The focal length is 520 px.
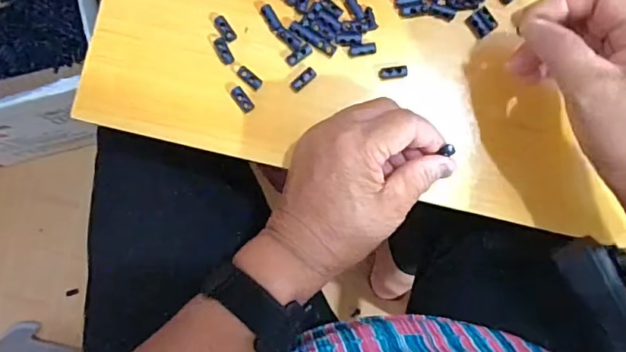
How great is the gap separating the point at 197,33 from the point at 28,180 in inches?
23.52

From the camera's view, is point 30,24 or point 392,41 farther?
point 30,24

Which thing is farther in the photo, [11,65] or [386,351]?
[11,65]

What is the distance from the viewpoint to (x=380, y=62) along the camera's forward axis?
370 mm

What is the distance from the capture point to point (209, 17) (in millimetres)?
371

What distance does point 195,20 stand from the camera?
370 mm

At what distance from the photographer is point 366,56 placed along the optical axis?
36.8 centimetres

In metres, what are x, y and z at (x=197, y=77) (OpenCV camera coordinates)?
(-0.081, -0.070, 0.367)

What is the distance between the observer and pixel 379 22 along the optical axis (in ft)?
1.216

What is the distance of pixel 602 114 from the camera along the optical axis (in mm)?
283

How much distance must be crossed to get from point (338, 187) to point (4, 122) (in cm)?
54.5

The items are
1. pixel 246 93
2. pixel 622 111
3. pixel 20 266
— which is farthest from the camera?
pixel 20 266

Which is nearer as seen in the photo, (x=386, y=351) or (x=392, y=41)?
(x=386, y=351)

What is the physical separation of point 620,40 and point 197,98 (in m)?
0.261

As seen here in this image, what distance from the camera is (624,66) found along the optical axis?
27.9cm

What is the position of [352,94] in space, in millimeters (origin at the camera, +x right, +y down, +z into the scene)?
(28, -58, 371)

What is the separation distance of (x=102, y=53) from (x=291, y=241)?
19.1 cm

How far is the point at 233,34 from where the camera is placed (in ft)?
1.206

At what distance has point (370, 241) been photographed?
31.3 centimetres

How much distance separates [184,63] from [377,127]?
150mm

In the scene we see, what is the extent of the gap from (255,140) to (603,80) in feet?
0.711

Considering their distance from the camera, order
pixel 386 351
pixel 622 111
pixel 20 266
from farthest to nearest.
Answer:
pixel 20 266 > pixel 386 351 > pixel 622 111

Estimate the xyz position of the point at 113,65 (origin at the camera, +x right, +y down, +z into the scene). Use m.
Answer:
(-0.139, -0.077, 0.364)
